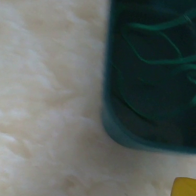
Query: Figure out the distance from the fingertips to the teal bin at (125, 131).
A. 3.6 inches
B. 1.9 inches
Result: A
